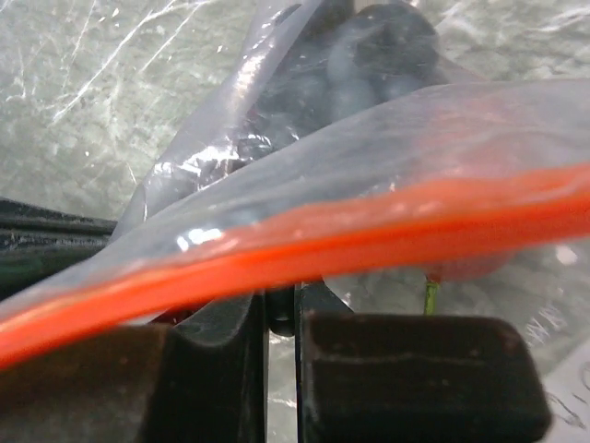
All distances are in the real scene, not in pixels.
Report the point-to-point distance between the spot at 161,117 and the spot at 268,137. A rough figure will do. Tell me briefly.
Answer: Approximately 4 in.
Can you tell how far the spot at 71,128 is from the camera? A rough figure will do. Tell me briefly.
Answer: Somewhere near 10 in.
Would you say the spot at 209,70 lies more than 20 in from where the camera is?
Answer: No
